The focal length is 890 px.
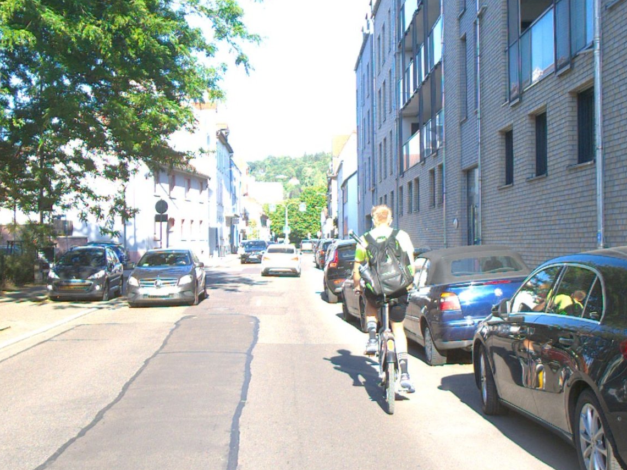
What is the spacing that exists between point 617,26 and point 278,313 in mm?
9508

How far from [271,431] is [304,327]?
9099 mm

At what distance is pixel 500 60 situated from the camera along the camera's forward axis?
20.6 m

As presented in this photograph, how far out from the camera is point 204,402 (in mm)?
8630

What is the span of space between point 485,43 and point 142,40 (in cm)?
850

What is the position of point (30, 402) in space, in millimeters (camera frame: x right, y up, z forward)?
(-2907, -1644, 9019)

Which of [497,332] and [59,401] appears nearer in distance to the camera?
[497,332]

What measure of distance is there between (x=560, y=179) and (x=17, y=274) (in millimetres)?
21296

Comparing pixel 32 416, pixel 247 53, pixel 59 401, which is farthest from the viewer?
pixel 247 53

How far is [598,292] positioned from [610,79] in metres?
8.32

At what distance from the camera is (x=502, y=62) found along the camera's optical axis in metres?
20.4

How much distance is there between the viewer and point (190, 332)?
1560 cm

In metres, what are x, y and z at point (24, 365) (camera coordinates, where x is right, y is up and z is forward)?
(-3.93, -1.69, 11.95)

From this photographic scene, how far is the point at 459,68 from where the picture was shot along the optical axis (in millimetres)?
25954

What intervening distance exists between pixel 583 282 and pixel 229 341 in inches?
336

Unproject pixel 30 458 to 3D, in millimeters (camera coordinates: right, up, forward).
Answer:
(-2172, -1634, 6735)

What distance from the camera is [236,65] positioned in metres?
20.6

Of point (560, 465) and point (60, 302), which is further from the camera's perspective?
point (60, 302)

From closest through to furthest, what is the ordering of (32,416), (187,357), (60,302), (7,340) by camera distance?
(32,416) → (187,357) → (7,340) → (60,302)

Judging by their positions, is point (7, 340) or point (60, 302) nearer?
point (7, 340)

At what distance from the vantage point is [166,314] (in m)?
19.5

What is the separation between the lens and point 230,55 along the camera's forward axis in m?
20.5

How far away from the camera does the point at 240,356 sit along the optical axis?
12133mm
